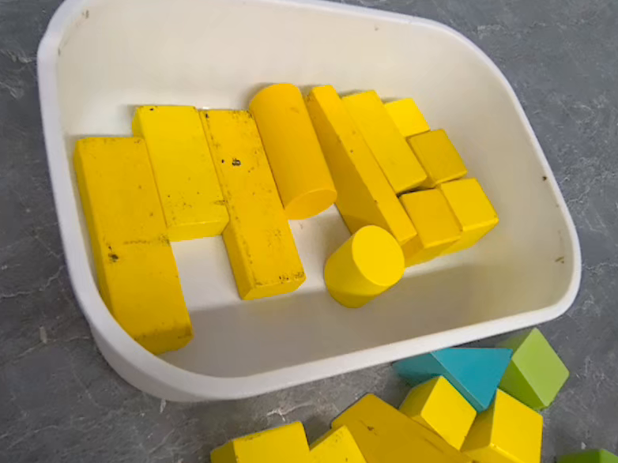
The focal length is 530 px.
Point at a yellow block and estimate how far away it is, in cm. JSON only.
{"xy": [256, 236], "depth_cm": 24.4}
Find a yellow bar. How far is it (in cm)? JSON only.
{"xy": [167, 128], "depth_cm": 24.7}
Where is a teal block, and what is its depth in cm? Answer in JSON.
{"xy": [472, 368], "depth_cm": 25.7}
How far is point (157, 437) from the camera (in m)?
0.211
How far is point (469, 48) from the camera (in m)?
0.292
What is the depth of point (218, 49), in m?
0.250
